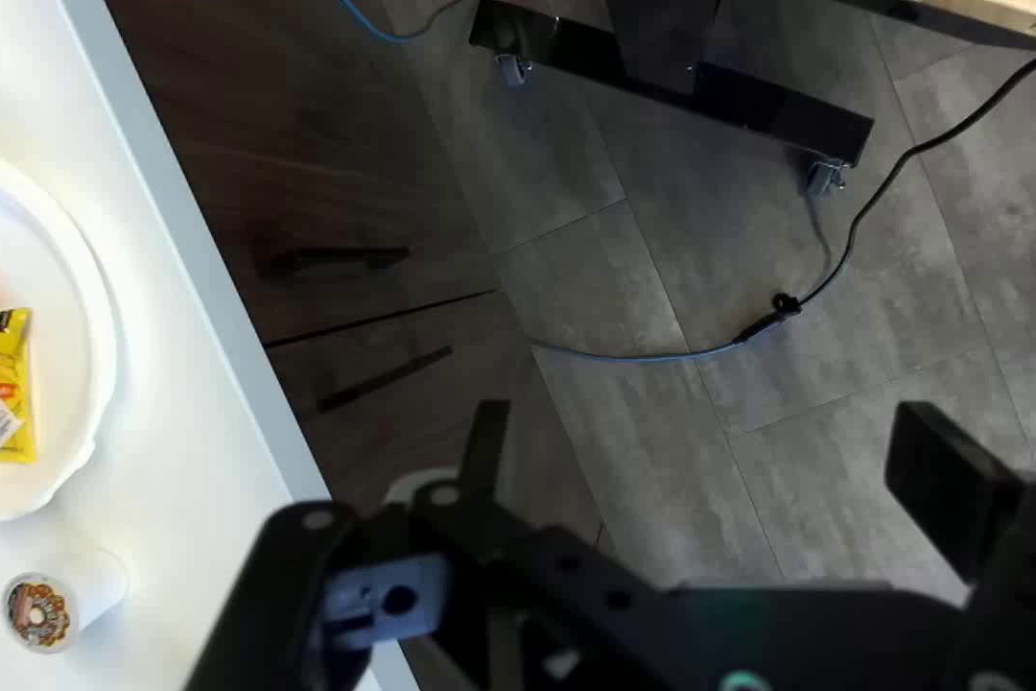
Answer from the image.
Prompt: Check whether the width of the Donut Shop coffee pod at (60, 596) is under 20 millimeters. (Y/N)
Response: N

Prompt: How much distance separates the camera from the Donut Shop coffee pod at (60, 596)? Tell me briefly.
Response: I'd say 393 millimeters.

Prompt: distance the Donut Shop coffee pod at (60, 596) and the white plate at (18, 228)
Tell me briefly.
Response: About 213 millimeters.

